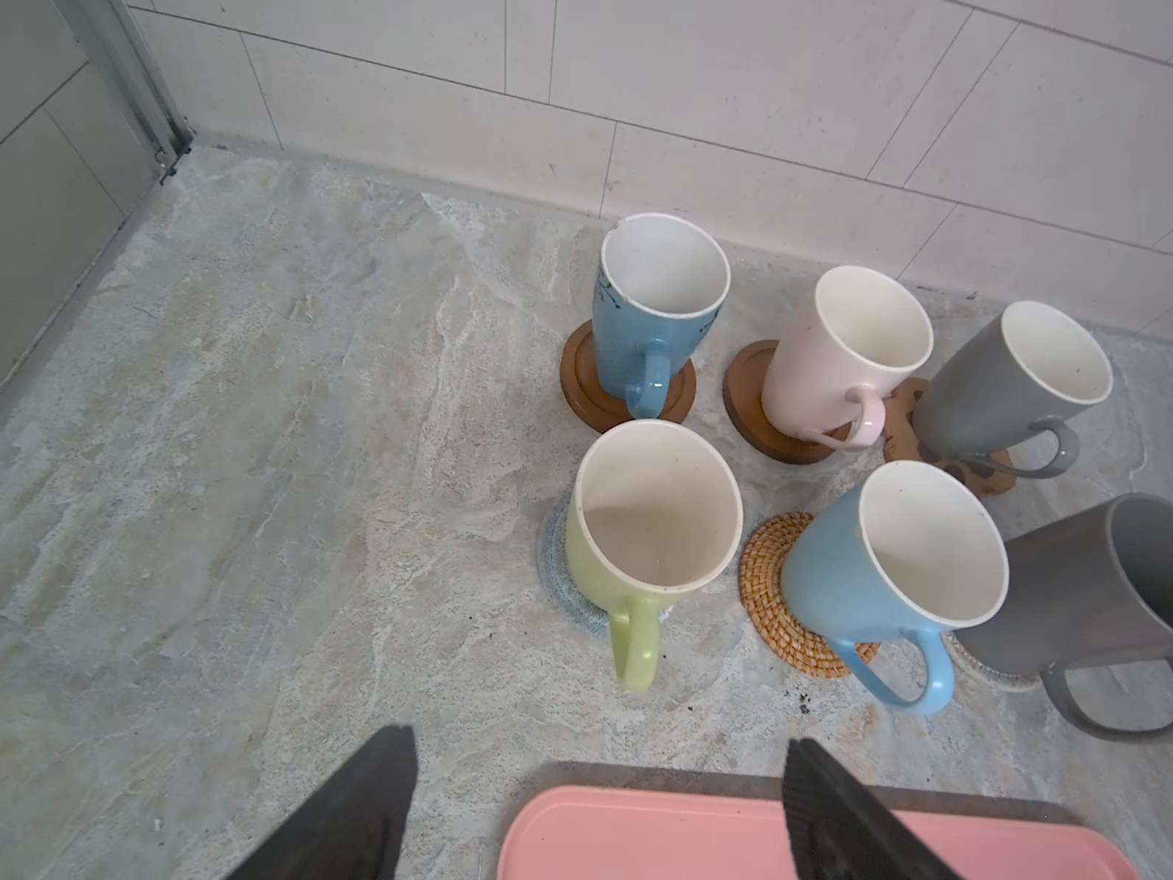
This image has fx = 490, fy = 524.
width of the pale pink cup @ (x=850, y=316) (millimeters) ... 75
